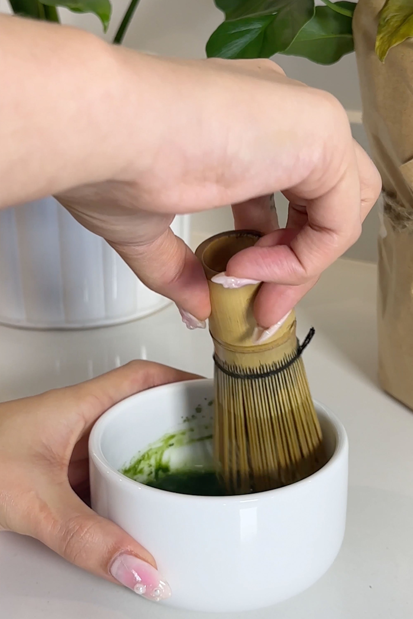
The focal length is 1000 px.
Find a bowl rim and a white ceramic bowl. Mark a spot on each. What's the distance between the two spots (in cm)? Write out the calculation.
Bowl rim: at (201, 499), depth ~ 39.1 cm
White ceramic bowl: at (217, 526), depth ~ 39.3 cm
Offset across the image ~ 1.3 cm
Depth offset = 39.3 - 39.1 = 0.2 cm
Straight-line distance = sqrt(offset across the image**2 + depth offset**2) = sqrt(1.3**2 + 0.2**2) = 1.3 cm
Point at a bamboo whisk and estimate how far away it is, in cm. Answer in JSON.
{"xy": [257, 386], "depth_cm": 44.0}
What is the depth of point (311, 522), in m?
0.408
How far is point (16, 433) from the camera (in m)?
0.468
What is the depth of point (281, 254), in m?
0.403
